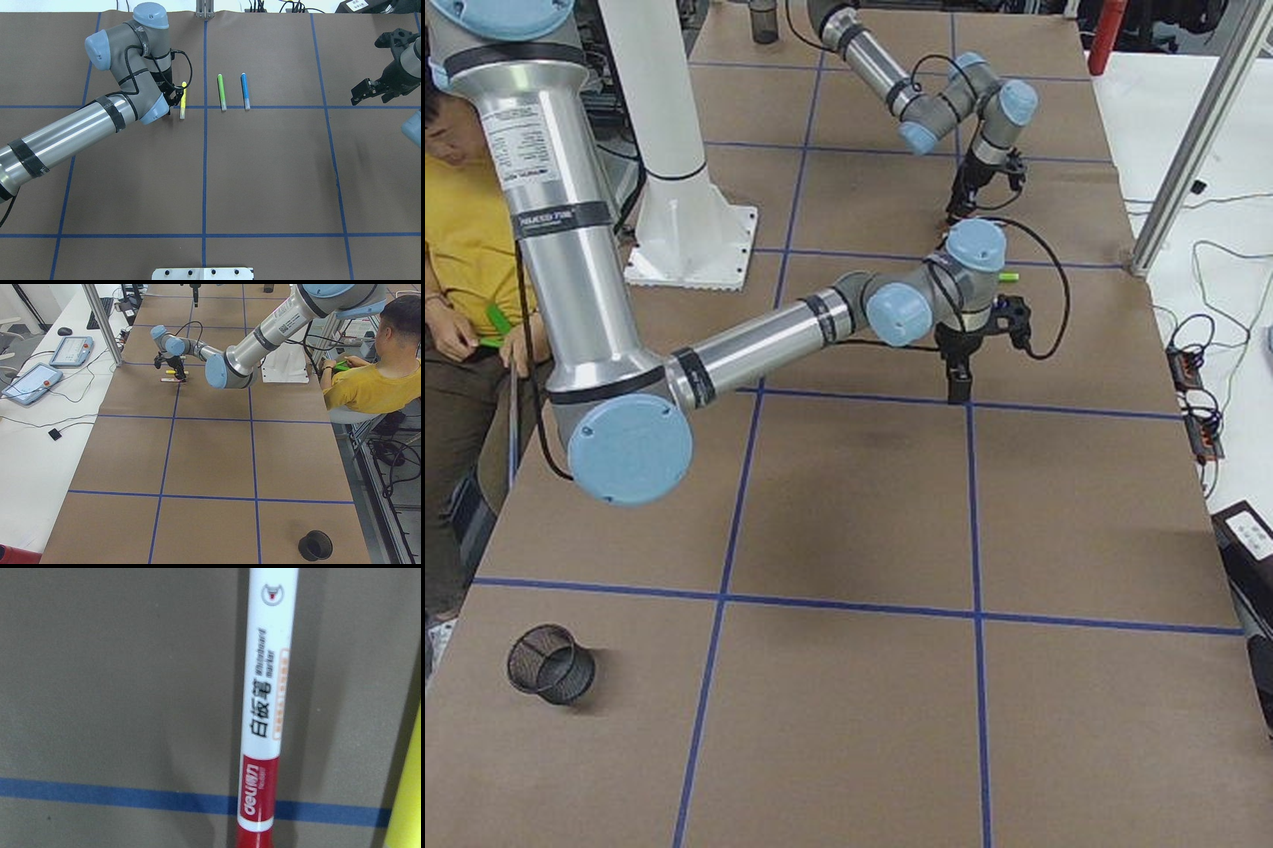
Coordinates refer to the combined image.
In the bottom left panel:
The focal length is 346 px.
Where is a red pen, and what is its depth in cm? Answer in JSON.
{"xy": [266, 698], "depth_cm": 11.8}
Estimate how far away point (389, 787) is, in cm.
14.5
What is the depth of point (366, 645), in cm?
12.6
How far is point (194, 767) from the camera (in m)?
0.147
